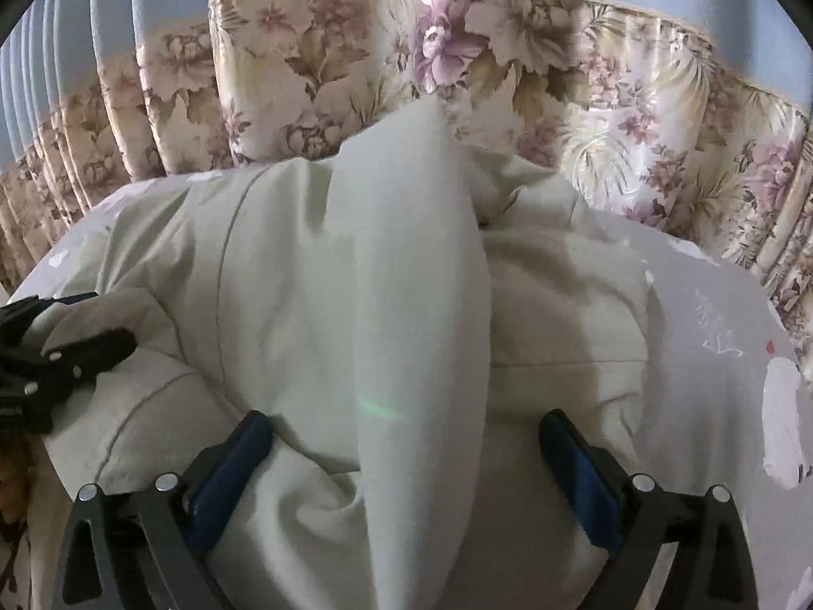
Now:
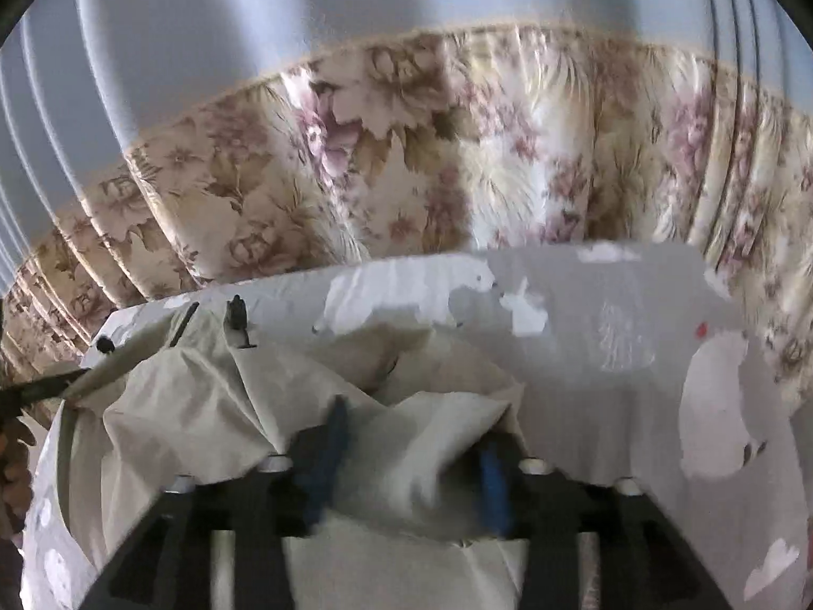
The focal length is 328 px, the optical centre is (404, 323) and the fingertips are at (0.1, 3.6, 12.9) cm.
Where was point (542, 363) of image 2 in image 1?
[654, 321]
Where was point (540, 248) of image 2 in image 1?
[635, 223]
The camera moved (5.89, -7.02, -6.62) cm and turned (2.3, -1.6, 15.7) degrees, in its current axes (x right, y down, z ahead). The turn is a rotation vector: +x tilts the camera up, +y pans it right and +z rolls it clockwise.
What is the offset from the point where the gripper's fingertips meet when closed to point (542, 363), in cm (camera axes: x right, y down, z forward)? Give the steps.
In image 1: (654, 321)
Lens distortion: too large to triangulate
Depth by eye ≈ 23.4 cm
Right of the camera ≈ 10.6 cm
Down from the camera ≈ 3.0 cm
From the fingertips = (right, down, depth) − fingertips = (10.6, 3.0, 23.4) − (0.1, 3.6, 12.9) = (10.5, -0.6, 10.5) cm
Between the fingers? no
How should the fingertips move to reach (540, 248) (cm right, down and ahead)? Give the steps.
In image 1: (635, 223)
Lens distortion: too large to triangulate
Depth by eye ≈ 32.2 cm
Right of the camera ≈ 14.4 cm
Down from the camera ≈ -8.0 cm
From the fingertips = (right, down, depth) − fingertips = (14.4, -8.0, 32.2) − (0.1, 3.6, 12.9) = (14.3, -11.6, 19.3) cm
Between the fingers? no
